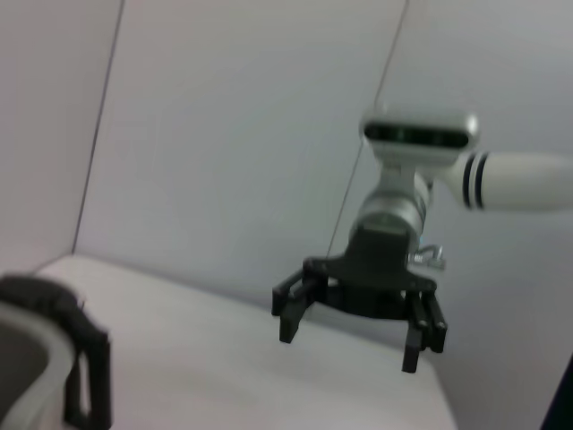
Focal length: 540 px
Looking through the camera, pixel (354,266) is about 44.5 cm away.
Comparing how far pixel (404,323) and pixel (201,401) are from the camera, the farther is pixel (404,323).
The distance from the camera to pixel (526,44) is 76.9 cm.
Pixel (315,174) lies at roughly 82.6 cm from the camera.
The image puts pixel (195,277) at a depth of 87.6 cm.
